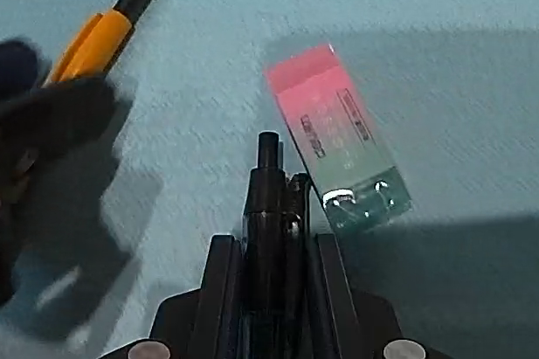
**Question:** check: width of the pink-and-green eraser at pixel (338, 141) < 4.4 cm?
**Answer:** yes

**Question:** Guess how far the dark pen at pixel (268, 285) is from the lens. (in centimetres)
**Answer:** 11.4 cm

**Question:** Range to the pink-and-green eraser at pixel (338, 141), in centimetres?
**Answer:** 13.0 cm

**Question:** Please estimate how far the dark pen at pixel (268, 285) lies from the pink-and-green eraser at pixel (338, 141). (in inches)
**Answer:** 1.5 in

